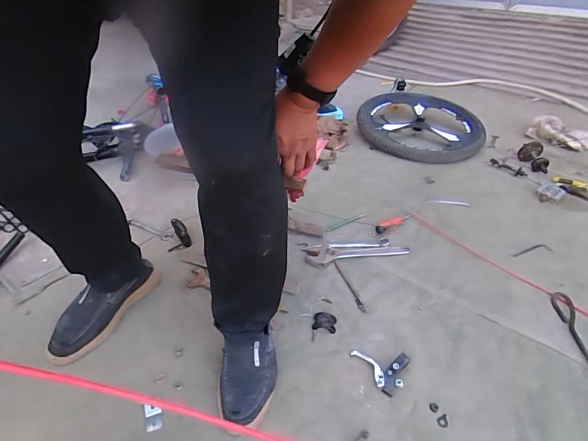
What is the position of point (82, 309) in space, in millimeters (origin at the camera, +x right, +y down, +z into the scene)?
(-427, 180, 702)

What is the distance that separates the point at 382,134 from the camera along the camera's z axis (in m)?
1.470

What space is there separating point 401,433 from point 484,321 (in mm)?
323

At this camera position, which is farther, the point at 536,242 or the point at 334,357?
the point at 536,242

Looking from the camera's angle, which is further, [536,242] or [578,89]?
[578,89]

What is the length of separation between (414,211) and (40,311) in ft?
3.253

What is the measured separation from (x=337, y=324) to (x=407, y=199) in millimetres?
571

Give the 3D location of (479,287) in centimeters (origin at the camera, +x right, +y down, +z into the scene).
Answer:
(47.1, 17.2, 88.7)

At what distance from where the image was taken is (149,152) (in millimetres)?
1173

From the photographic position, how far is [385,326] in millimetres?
752

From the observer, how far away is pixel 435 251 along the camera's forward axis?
957mm

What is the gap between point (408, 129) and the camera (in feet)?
5.112

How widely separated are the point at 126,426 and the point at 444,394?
1.817ft

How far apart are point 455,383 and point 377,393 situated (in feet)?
0.496

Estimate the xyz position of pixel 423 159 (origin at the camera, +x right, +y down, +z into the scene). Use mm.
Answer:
(509, -238, 1381)

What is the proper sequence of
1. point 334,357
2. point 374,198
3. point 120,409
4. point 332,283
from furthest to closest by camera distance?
point 374,198, point 332,283, point 334,357, point 120,409

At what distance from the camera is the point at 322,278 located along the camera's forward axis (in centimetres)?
85.9

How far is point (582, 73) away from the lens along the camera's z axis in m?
2.141

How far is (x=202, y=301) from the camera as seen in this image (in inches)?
31.42

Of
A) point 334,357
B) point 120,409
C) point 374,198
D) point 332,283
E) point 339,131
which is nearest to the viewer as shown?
point 120,409

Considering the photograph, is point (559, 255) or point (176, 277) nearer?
point (176, 277)

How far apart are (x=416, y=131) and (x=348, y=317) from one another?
3.503 feet

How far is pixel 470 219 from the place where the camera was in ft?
3.456
